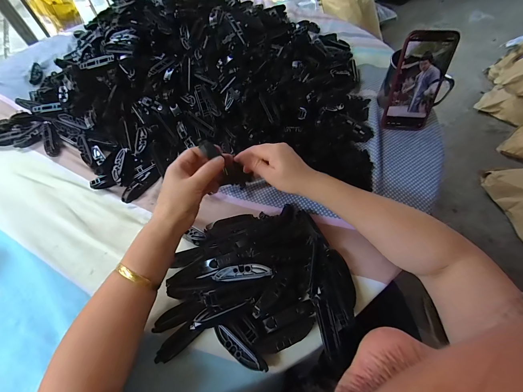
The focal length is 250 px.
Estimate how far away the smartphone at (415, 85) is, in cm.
42.8
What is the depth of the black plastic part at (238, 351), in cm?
29.3
